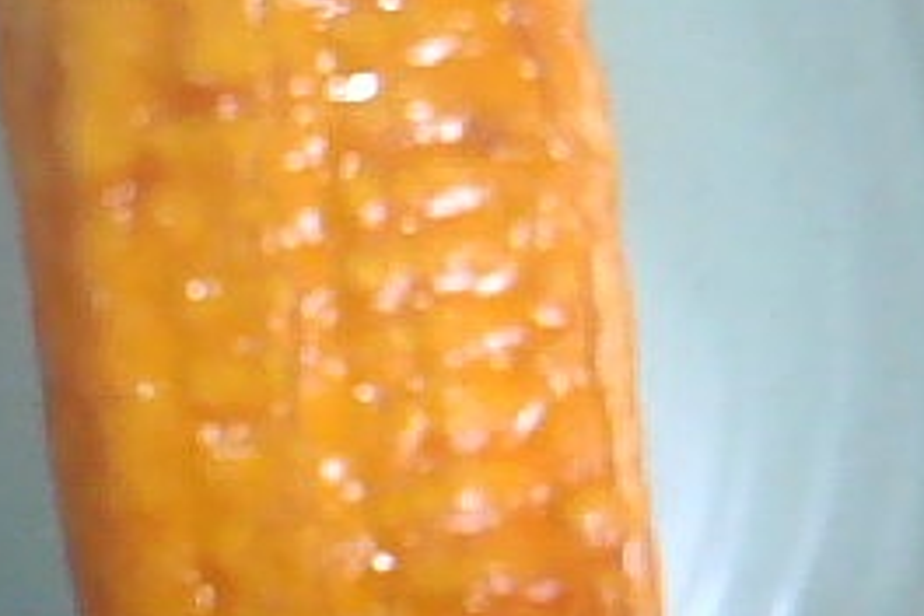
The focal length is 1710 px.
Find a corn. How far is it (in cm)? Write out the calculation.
Pixel: (302, 82)
Opposite edges: (61, 501), (637, 423)
Apparent size = √((637 - 61)² + (501 - 423)²) = 581 px
Real size ≈ 3.0 cm
Depth = focal length · real size / apparent size = 1710 · 3.0 / 581 = 8.8 cm
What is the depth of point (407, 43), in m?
0.086
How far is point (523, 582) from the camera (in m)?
0.087
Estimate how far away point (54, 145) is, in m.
0.085
